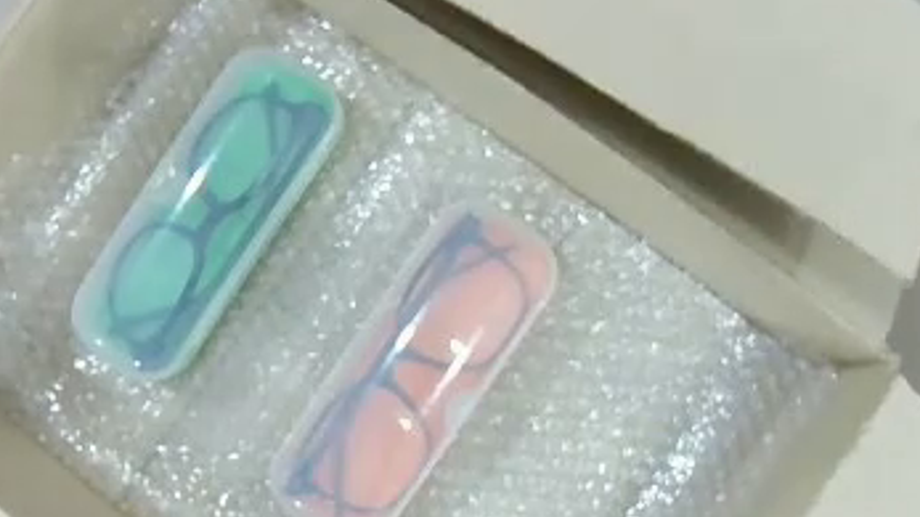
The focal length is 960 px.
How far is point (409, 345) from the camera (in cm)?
44.3
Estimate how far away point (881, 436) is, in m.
0.322
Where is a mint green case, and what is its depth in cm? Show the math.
Pixel: (247, 155)
Endpoints: (109, 361), (304, 70)
Apparent span = sqrt((304 - 109)**2 + (361 - 70)**2) = 350 px
Real span ~ 16.4 cm
Depth = focal length * real span / apparent span = 960 * 16.4 / 350 = 45.0 cm
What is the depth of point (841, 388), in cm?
38.3
